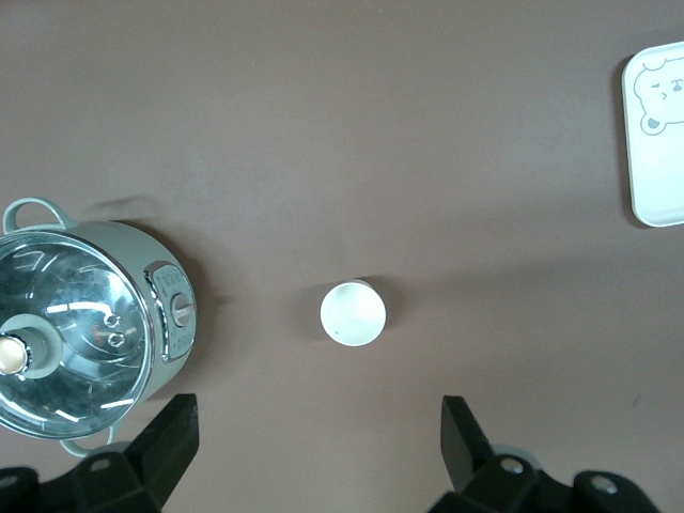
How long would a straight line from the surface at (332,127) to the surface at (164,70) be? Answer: 23.7 centimetres
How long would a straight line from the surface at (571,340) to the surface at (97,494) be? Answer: 59.9 centimetres
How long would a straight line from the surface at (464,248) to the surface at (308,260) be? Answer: 21.2 centimetres
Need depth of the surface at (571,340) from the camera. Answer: 56.5 centimetres
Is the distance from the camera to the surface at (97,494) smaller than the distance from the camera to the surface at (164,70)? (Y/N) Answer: Y
